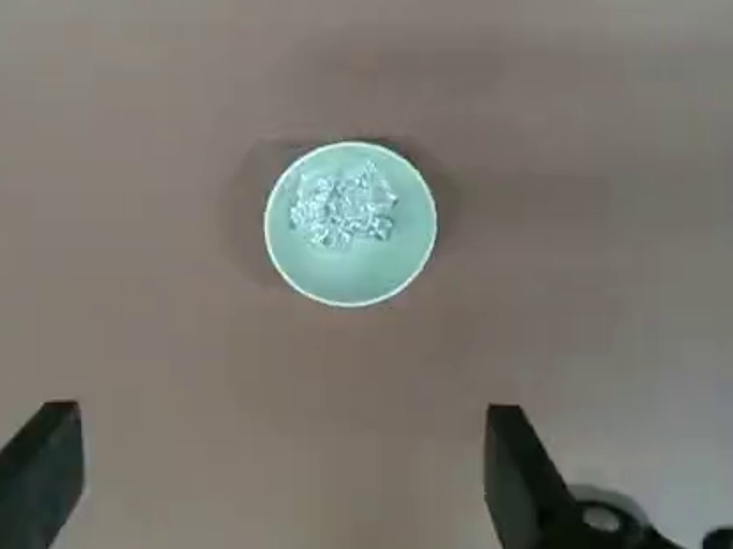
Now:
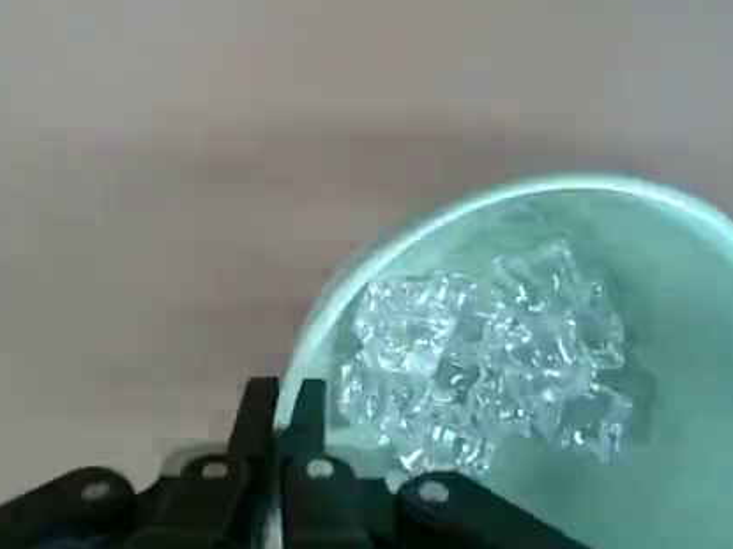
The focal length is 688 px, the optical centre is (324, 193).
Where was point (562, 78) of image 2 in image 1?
[497, 25]
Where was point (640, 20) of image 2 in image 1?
out of view
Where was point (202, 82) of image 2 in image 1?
[288, 51]
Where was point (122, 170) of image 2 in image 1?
[249, 105]
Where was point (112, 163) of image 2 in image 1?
[242, 102]
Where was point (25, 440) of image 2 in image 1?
[209, 263]
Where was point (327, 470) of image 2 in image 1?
on the gripper
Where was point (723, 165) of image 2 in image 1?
[604, 66]
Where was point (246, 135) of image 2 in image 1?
[315, 78]
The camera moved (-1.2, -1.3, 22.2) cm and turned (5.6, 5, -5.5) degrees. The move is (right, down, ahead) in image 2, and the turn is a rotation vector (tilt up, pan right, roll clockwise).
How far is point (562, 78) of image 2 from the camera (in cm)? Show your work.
In image 1: (497, 25)
Lens distortion: small
Without the rotation = (497, 25) rotated by (-5.6, -5, 5.5) degrees = (443, 111)
Disparity in x = 443 - 562 = -119 px
Pixels from centre = 443 - 324 = 119 px
Depth = (focal length * move right - pixels from centre * move ahead) / disparity = (688 * (-1.2) - 119 * 22.2) / (-119) = (-825.6 - 2641.8) / (-119) = -3467.4 / (-119) = 29.1 cm
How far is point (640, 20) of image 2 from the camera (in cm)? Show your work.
In image 1: out of view, so can't triangulate
Depth by eye ≈ 29.5 cm
